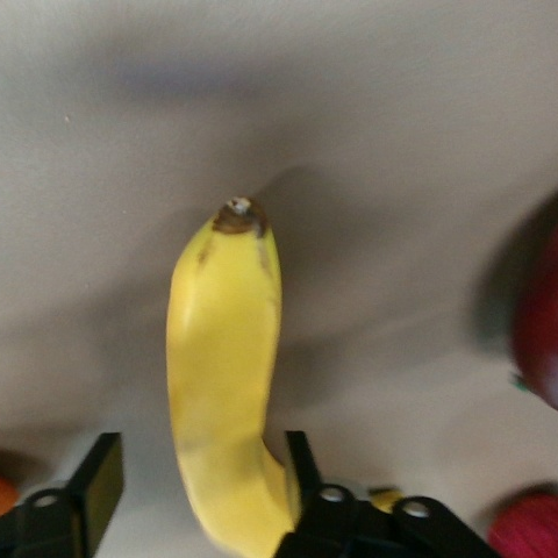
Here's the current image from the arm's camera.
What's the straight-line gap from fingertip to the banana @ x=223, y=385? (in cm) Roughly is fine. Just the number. 4
